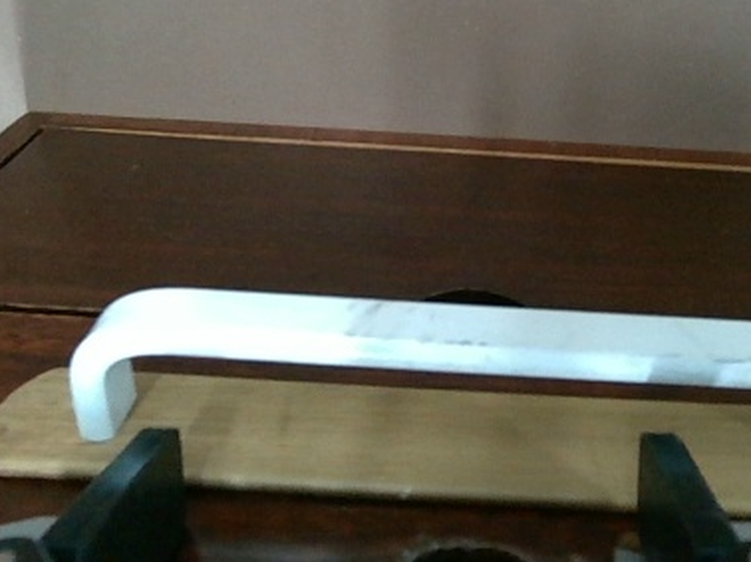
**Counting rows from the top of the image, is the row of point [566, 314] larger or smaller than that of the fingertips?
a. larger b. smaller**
b

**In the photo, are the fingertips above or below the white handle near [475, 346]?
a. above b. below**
b

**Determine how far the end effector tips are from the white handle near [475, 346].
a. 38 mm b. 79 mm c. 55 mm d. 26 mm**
a

